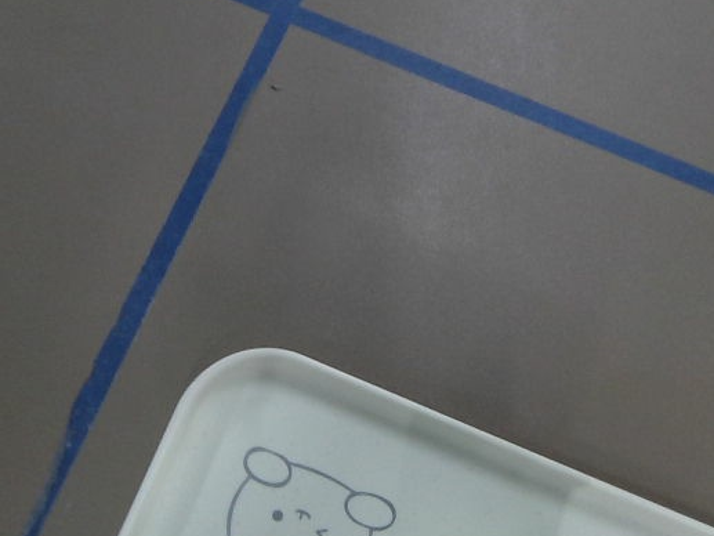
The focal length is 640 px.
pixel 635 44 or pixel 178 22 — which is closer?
pixel 178 22

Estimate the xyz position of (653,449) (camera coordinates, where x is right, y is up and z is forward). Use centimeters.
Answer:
(12.7, -7.8, 27.8)

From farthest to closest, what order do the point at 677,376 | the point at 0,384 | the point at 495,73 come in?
the point at 495,73
the point at 677,376
the point at 0,384

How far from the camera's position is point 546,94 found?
1.037 feet

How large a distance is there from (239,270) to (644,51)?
231 millimetres

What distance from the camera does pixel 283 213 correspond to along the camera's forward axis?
0.943 ft

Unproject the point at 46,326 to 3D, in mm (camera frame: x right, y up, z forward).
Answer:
(-132, -25, 265)

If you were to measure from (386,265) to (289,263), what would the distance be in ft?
0.142

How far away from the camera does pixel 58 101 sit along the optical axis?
0.290m

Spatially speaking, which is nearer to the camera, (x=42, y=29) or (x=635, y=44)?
(x=42, y=29)

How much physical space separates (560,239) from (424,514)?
0.447 feet

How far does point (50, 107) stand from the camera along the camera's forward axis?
0.949 ft

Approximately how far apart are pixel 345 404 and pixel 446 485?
0.052 metres

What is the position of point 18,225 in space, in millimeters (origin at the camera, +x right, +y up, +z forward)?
(-149, 19, 274)

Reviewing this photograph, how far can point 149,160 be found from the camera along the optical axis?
0.288 m

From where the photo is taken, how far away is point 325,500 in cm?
25.6

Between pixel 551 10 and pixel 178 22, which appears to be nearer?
pixel 178 22

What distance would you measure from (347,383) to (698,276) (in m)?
0.170

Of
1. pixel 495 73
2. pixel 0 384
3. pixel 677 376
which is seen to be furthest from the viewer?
pixel 495 73

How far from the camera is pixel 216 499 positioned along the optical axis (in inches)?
9.93

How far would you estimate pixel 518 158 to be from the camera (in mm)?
306

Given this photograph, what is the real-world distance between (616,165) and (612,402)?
112mm

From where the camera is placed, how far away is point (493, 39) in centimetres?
32.1
